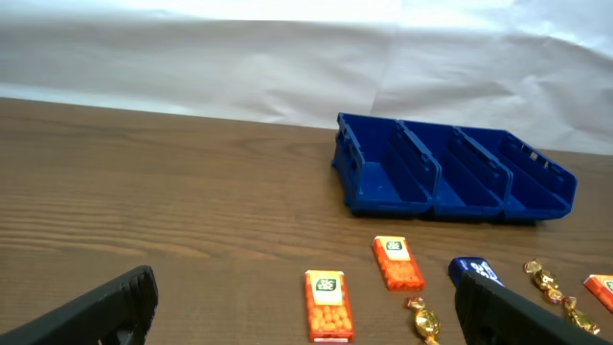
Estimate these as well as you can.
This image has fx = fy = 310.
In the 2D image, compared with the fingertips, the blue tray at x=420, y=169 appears higher.
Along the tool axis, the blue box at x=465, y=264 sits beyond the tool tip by 18.8 cm.
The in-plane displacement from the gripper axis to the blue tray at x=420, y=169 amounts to 13.7 cm to the right and 10.2 cm down.
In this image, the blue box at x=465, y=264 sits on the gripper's right.
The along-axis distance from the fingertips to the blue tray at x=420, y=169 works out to 30.3 cm.
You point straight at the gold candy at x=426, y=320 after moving 10.5 cm to the right and 16.4 cm down.
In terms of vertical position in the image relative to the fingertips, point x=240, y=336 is further down.
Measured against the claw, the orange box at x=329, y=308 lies right.
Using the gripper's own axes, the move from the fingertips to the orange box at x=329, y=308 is 1.8 cm to the right, 15.1 cm down and 12.0 cm forward.
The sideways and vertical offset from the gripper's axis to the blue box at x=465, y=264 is 16.2 cm to the right and 15.6 cm down.
